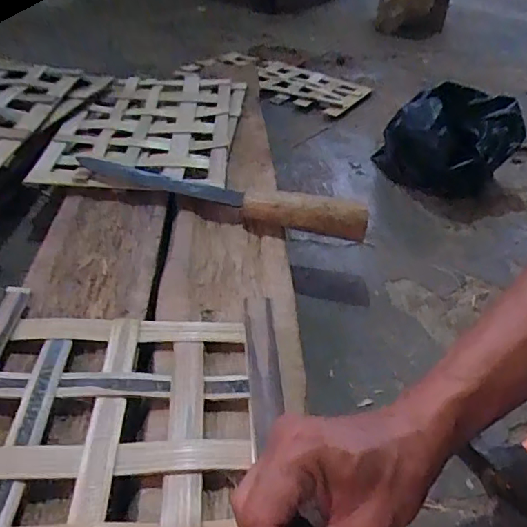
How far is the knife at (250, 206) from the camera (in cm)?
53.3
